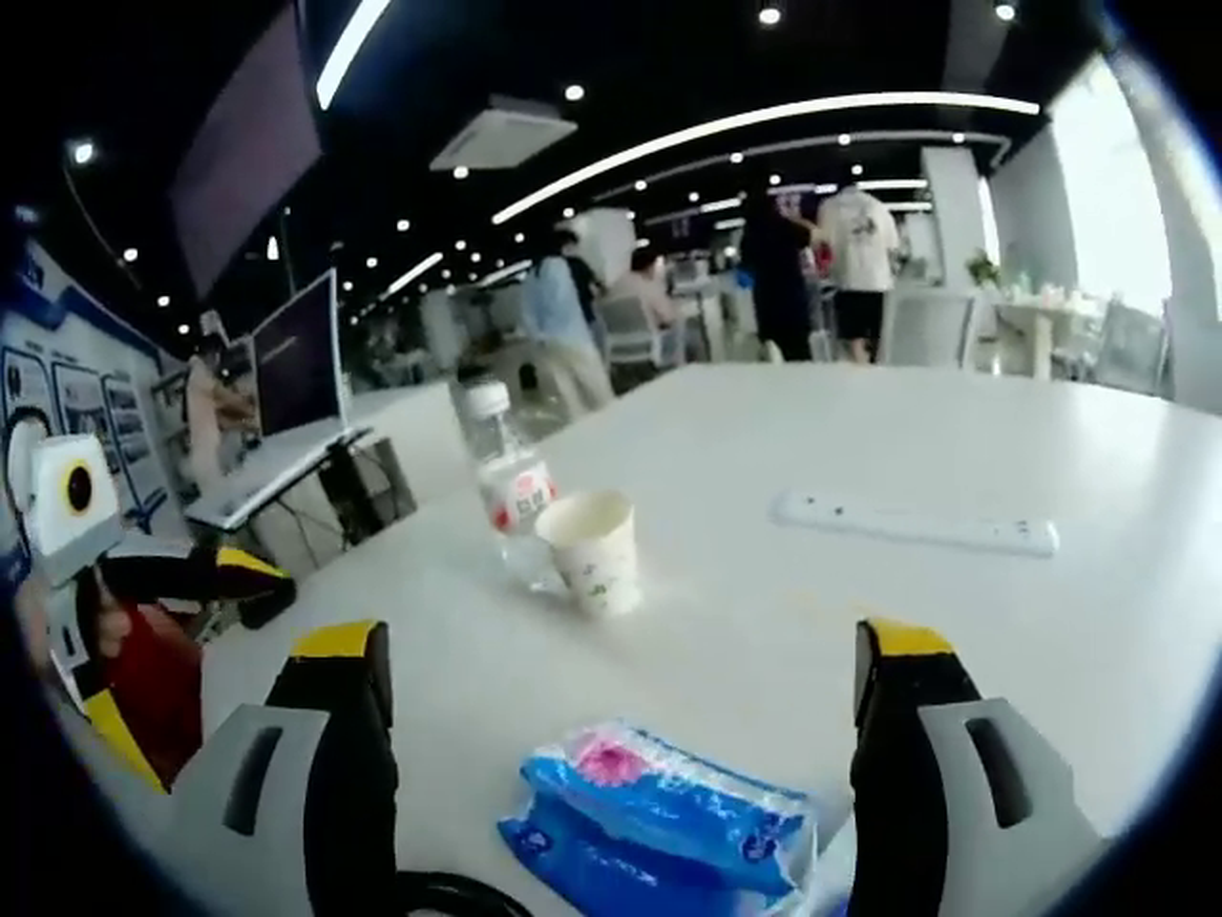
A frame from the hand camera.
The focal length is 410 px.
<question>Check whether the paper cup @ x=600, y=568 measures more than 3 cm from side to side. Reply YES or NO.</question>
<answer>YES</answer>
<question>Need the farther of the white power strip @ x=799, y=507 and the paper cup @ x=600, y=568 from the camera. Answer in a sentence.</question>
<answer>Between the white power strip @ x=799, y=507 and the paper cup @ x=600, y=568, the object deeper in the scene is the white power strip.</answer>
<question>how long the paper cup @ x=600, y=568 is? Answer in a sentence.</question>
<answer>A ruler laid along the paper cup @ x=600, y=568 would read about 9.3 cm.</answer>
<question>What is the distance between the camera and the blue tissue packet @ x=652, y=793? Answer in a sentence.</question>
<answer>The camera is separated from the blue tissue packet @ x=652, y=793 by 14.8 cm.</answer>
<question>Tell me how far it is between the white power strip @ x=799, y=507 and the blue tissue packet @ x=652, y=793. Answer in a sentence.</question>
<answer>The distance of the white power strip @ x=799, y=507 from the blue tissue packet @ x=652, y=793 is about 29.0 cm.</answer>
